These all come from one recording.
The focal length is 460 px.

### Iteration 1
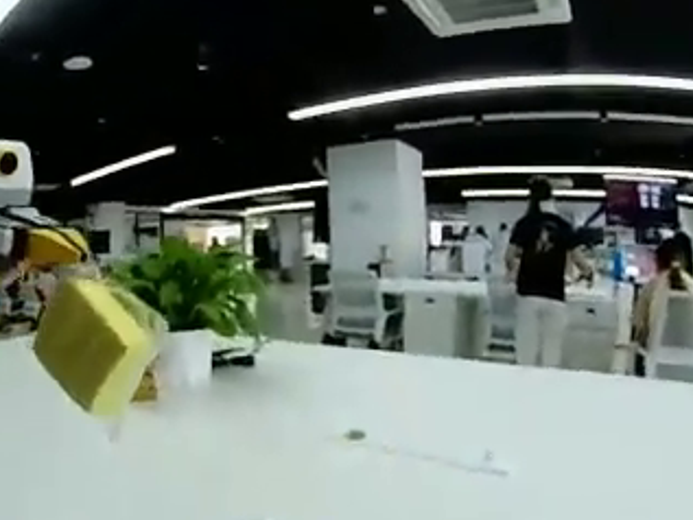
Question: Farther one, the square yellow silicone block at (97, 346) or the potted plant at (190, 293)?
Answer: The potted plant.


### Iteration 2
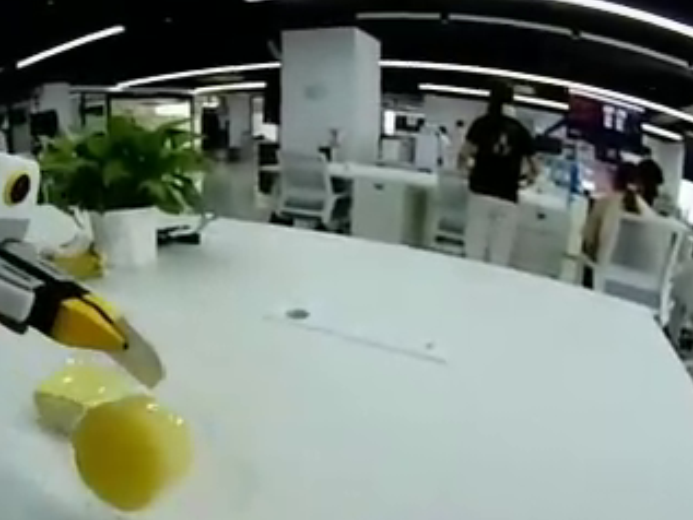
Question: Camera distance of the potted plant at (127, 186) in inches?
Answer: Around 32.8 inches.

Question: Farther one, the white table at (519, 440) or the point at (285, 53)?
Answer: The point at (285, 53).


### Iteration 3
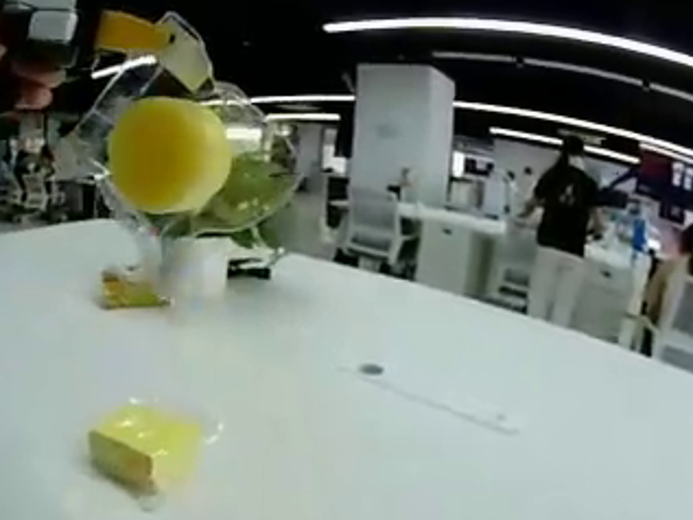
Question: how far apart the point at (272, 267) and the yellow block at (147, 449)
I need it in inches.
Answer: Around 35.5 inches.


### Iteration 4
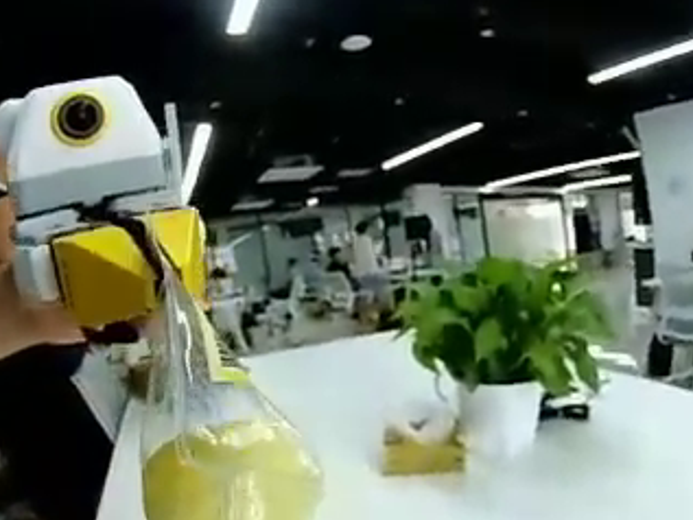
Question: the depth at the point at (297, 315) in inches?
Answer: Around 222.7 inches.

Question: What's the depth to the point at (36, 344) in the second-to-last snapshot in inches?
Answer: Around 23.6 inches.


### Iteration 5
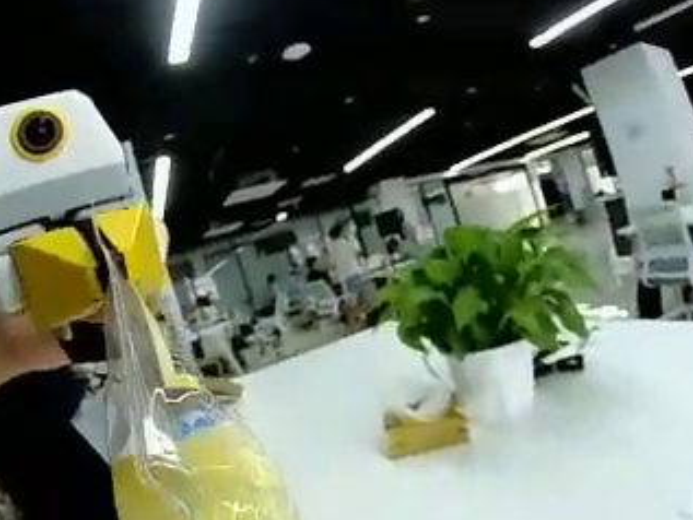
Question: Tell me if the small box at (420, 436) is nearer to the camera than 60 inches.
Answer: Yep.

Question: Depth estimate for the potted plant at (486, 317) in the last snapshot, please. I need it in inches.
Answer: Around 26.3 inches.

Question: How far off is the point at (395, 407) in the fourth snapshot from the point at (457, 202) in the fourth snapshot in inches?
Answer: Around 199.9 inches.


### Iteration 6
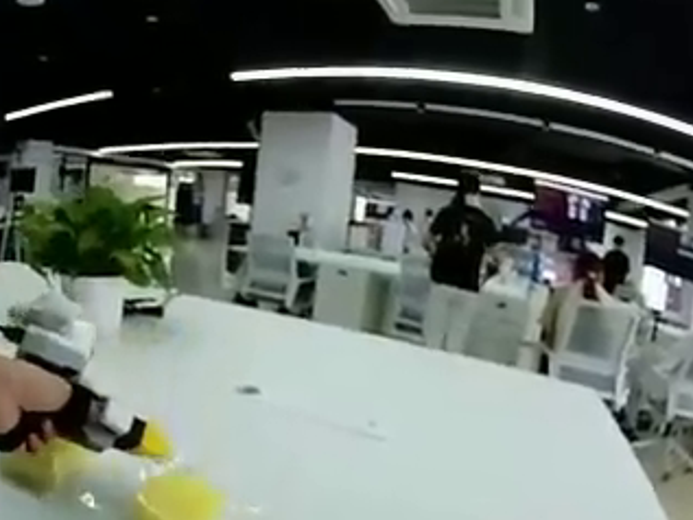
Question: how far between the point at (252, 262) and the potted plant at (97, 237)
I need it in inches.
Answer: Around 122.1 inches.

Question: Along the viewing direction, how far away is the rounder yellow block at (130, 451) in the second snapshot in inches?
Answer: Around 9.4 inches.

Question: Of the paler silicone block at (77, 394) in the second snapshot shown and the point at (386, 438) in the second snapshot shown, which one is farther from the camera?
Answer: The point at (386, 438) in the second snapshot shown.

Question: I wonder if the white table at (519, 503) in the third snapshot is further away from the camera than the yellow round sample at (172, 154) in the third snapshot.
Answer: Yep.

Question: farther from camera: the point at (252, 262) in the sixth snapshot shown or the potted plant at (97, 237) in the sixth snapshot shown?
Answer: The point at (252, 262) in the sixth snapshot shown.

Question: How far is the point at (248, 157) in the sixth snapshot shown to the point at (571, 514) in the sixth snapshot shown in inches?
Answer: Around 232.9 inches.

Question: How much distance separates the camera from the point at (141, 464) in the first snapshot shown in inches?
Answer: Around 21.3 inches.

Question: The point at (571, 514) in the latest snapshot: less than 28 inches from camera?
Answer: Yep.

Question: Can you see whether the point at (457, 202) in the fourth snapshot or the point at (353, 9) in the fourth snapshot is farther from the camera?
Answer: The point at (457, 202) in the fourth snapshot.

